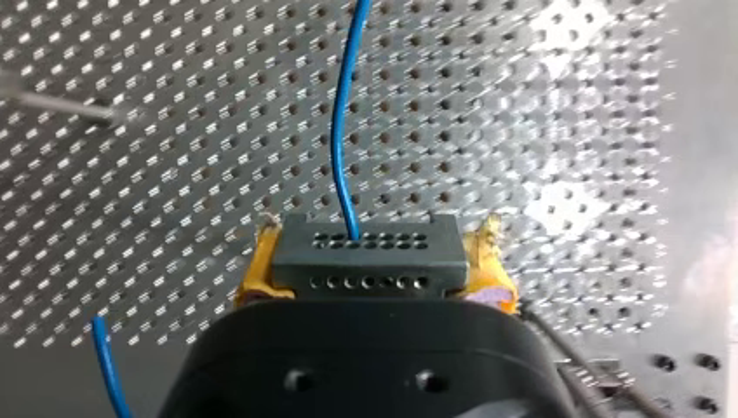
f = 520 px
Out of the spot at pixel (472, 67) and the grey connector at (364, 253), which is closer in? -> the grey connector at (364, 253)
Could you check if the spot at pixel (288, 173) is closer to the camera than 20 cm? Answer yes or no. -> no
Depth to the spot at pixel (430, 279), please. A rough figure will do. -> 12 cm
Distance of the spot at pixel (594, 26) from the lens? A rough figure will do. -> 33 cm
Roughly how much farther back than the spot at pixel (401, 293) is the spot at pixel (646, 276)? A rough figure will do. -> 23 cm
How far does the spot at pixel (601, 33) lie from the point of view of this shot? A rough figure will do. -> 33 cm
